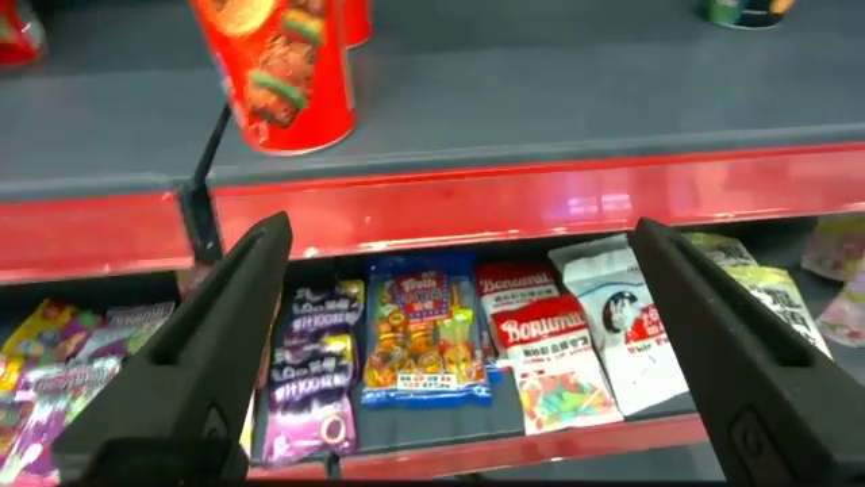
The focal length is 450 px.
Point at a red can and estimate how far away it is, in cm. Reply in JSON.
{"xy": [275, 38], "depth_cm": 19.9}
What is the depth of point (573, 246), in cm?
69.7
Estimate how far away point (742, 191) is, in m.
0.25
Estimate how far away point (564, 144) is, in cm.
23.9
